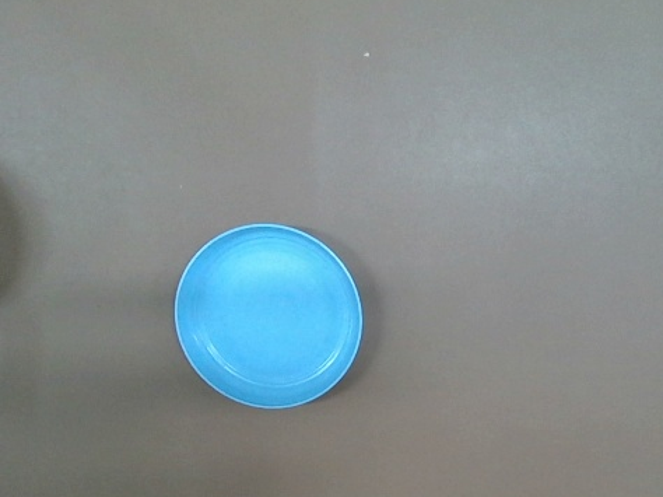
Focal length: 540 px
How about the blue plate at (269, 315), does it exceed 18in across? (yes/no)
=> no
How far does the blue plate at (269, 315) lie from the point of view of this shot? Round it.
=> It's 58cm away.
